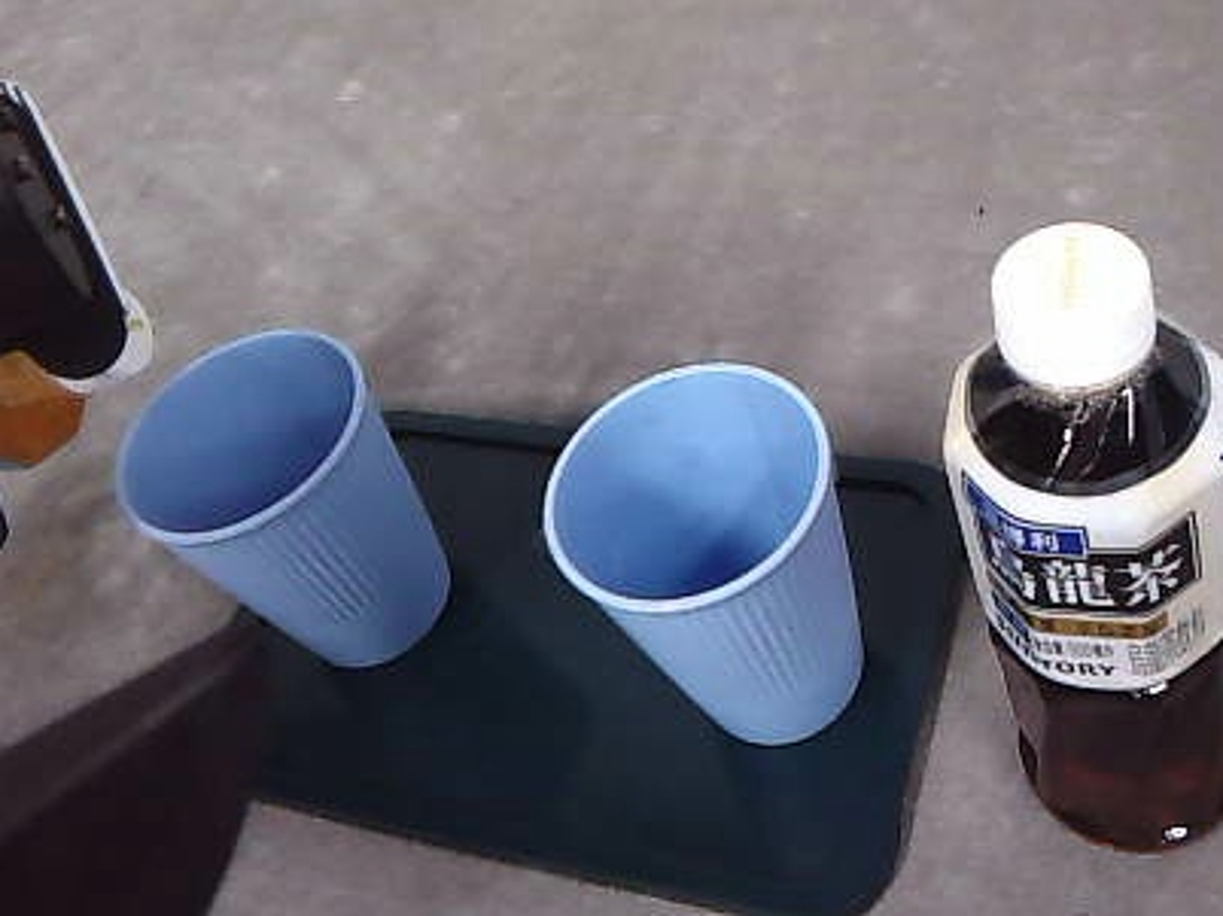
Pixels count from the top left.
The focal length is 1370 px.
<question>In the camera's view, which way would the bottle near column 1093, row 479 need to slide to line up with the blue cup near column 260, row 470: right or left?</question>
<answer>left</answer>
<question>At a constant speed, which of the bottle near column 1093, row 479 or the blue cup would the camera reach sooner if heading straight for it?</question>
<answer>the bottle</answer>
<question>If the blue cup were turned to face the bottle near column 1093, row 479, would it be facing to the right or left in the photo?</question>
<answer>right</answer>
